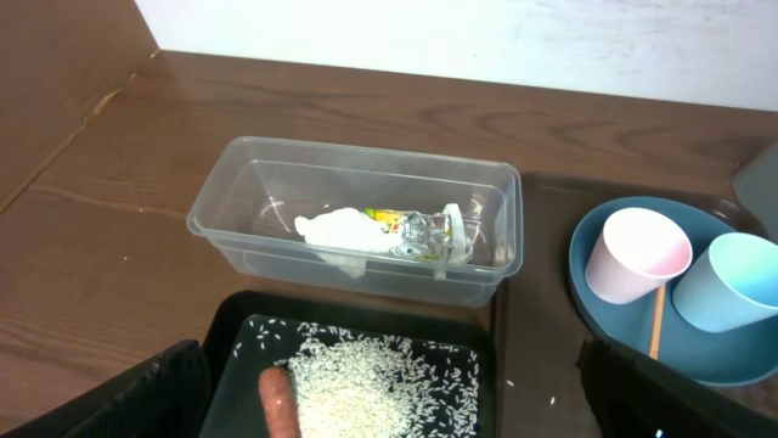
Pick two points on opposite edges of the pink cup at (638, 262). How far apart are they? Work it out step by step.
Physical span ~ 7.6 cm
Opposite edges: (611, 215), (654, 289)
Apparent span = sqrt((654 - 611)**2 + (289 - 215)**2) = 86 px
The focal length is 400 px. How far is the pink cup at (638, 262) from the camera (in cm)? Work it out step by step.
Distance from the camera = focal length * physical span / apparent span = 400 * 7.6 / 86 = 35.3 cm
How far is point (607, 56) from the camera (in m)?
0.576
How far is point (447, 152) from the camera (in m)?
0.556
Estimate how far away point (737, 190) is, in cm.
50.2
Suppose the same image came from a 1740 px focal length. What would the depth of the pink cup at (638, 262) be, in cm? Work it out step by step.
Distance from the camera = focal length * physical span / apparent span = 1740 * 7.6 / 86 = 153.8 cm
